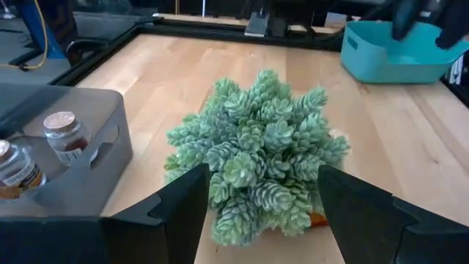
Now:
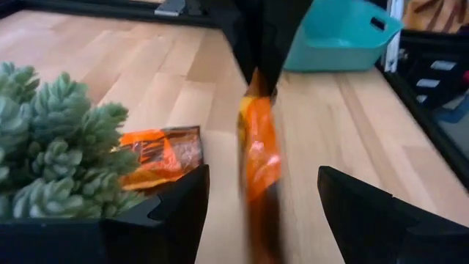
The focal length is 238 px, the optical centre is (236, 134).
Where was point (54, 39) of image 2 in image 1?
[174, 56]
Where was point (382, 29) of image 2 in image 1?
[447, 49]
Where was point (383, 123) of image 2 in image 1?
[456, 125]
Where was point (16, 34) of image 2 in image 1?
[147, 53]
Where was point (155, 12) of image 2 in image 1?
[245, 34]
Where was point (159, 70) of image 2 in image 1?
hidden
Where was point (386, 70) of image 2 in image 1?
[451, 82]
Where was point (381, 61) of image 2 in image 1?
[445, 76]
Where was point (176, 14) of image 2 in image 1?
[262, 35]
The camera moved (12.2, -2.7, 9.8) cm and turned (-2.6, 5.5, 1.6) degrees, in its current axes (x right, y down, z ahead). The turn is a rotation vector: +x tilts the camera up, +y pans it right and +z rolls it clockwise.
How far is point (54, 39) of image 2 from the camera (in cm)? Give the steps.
Match in image 1: (174, 56)
Lens distortion: small
Without the rotation = (174, 56) rotated by (2.6, -5.5, -1.6) degrees = (145, 43)
Shift in x = 145 - 54 = 91 px
Pixels from centre = 145 - 236 = -91 px
Depth = (focal length · move right - pixels from centre · move ahead) / shift = (238 · 12.2 - (-91) · 9.8) / 91 = (2903.6 - (-891.8)) / 91 = 3795.4 / 91 = 41.7 cm
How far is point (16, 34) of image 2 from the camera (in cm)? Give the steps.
Match in image 1: (147, 53)
Lens distortion: small
Without the rotation = (147, 53) rotated by (2.6, -5.5, -1.6) degrees = (116, 40)
Shift in x = 116 - 16 = 100 px
Pixels from centre = 116 - 236 = -120 px
Depth = (focal length · move right - pixels from centre · move ahead) / shift = (238 · 12.2 - (-120) · 9.8) / 100 = (2903.6 - (-1176)) / 100 = 4079.6 / 100 = 40.8 cm
